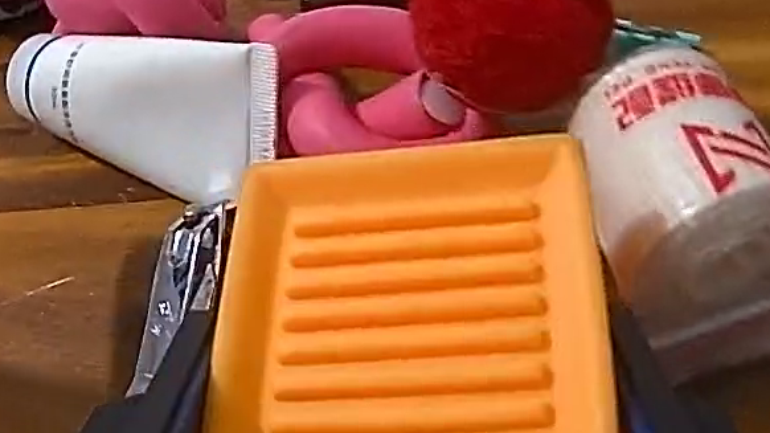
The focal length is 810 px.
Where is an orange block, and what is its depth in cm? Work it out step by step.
Location: (410, 367)
Edge pixels: (210, 374), (609, 344)
Size in the image = sqrt((609 - 210)**2 + (374 - 344)**2) = 400 px
Actual size ~ 5.2 cm
Depth = focal length * actual size / size in the image = 810 * 5.2 / 400 = 10.5 cm
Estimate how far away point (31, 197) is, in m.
0.22
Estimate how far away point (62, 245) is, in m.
0.20
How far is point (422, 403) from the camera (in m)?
0.10
